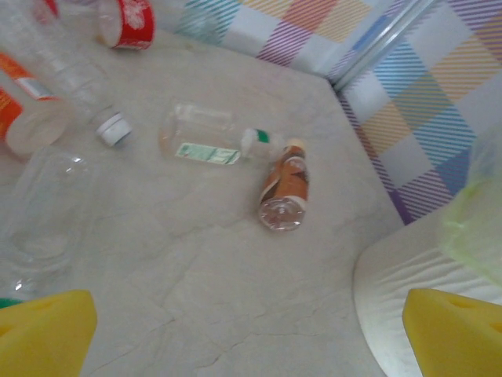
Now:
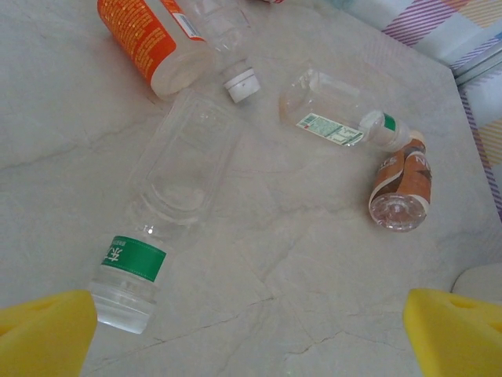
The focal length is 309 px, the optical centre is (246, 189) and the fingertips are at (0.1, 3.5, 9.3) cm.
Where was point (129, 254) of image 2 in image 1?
out of view
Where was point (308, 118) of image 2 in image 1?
[184, 148]
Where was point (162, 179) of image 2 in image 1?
[21, 235]
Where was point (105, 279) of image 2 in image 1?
out of view
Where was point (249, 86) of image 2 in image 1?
[118, 129]
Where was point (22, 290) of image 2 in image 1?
out of view
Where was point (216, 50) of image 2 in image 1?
[76, 103]
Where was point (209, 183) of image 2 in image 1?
[73, 227]
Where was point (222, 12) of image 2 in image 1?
[73, 69]
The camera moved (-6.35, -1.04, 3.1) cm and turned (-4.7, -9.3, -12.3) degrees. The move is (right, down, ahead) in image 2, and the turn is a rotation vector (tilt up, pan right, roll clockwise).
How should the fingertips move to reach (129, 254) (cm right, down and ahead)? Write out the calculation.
Same point in image 1: out of view, so can't triangulate
Depth ≈ 17.8 cm
Right of the camera = (x - centre x) * depth / focal length = (129 - 246) * 17.8 / 309 = -6.7 cm
Down from the camera = (y - centre y) * depth / focal length = (254 - 189) * 17.8 / 309 = 3.7 cm
Offset = (right, down, depth) - fingertips = (-6.7, 3.7, 17.8) - (0.1, 3.5, 9.3) = (-6.8, 0.2, 8.5) cm
Would closing now pinch that exact spot? no
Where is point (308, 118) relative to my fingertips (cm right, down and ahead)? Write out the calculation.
Same point in image 1: (184, 148)
Lens distortion: small
Corrected for the turn = (184, 148) rotated by (4.7, 9.3, 12.3) degrees = (247, 116)
Disparity in x = 247 - 308 = -61 px
Pixels from centre = 247 - 246 = 1 px
Depth = (focal length * move right - pixels from centre * move ahead) / disparity = (309 * (-6.35) - 1 * 3.1) / (-61) = (-1962.15 - 3.1) / (-61) = -1965.25 / (-61) = 32.2 cm
Right of the camera = (x - centre x) * depth / focal length = (308 - 246) * 32.2 / 309 = 6.5 cm
Down from the camera = (y - centre y) * depth / focal length = (118 - 189) * 32.2 / 309 = -7.4 cm
Offset = (right, down, depth) - fingertips = (6.5, -7.4, 32.2) - (0.1, 3.5, 9.3) = (6.4, -10.9, 22.9) cm
Would closing now pinch that exact spot? no
